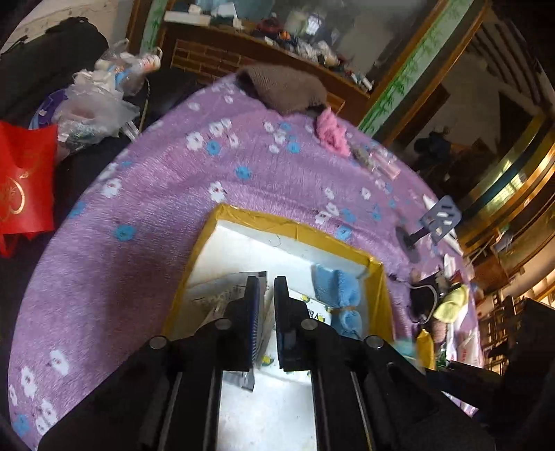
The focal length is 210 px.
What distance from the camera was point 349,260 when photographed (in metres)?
0.211

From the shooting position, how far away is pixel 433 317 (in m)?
0.233

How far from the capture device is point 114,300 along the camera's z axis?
0.405ft

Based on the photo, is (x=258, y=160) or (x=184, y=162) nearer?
(x=184, y=162)

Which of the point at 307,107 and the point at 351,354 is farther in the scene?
the point at 307,107

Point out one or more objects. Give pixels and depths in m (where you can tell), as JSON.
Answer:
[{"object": "blue fuzzy towel", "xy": [338, 290], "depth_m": 0.186}, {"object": "phone stand", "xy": [437, 222], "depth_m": 0.300}, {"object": "red bag", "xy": [24, 180]}, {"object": "brown knitted cap", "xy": [284, 87], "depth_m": 0.379}, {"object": "yellow cloth", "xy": [451, 302]}, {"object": "white printed packet", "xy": [222, 295]}]

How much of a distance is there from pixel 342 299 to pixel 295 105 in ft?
1.304

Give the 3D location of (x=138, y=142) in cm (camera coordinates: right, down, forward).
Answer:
(-15.3, -10.2, 20.7)

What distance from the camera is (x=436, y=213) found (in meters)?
0.301

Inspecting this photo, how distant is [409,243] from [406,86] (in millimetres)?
1191

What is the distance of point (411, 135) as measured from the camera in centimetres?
354.9

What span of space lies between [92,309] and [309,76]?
56.8 cm

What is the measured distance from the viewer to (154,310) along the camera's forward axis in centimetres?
13.5

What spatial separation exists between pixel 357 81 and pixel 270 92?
0.854 m

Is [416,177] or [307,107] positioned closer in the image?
[307,107]

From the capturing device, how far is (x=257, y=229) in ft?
0.632

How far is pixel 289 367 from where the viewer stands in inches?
2.63

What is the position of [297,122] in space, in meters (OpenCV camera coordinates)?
(0.063, -0.224, 0.414)
